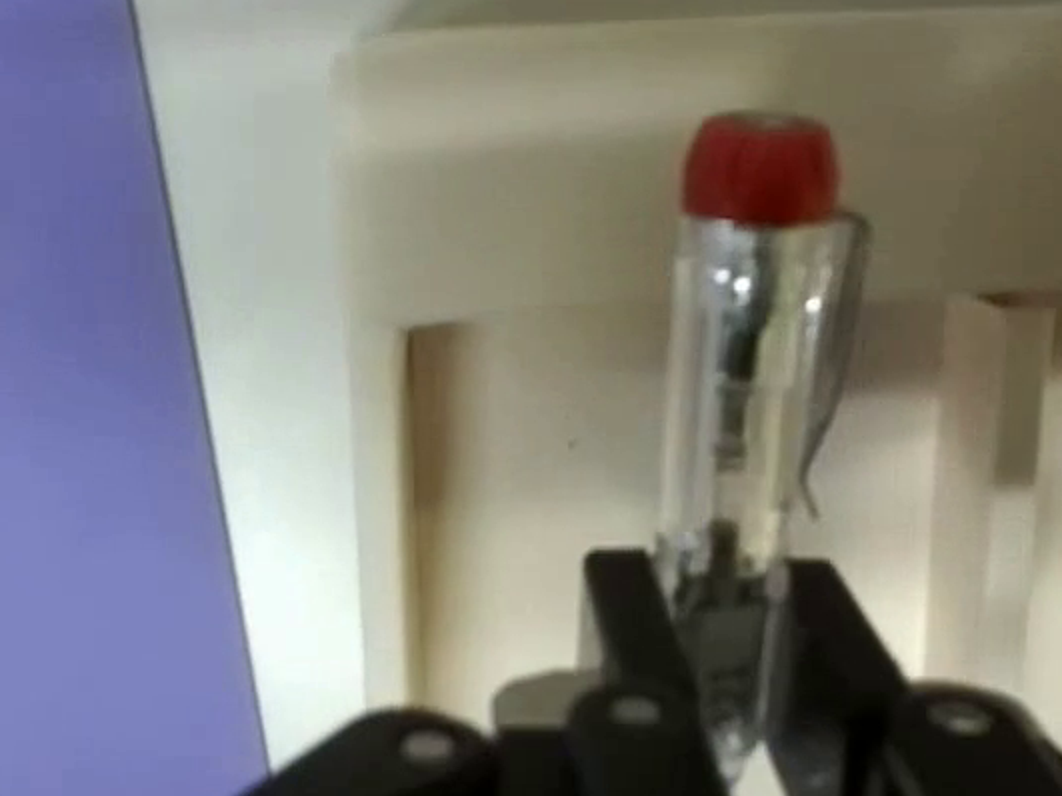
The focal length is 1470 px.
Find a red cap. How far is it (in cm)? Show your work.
Position in the image: (761, 157)
Opposite edges: (685, 170), (837, 170)
Apparent size = 837 - 685 = 152 px
Actual size ≈ 1.5 cm
Distance = focal length * actual size / apparent size = 1470 * 1.5 / 152 = 14.5 cm
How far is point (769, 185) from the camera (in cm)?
14.6
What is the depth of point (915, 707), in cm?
12.9
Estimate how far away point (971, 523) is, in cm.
21.7
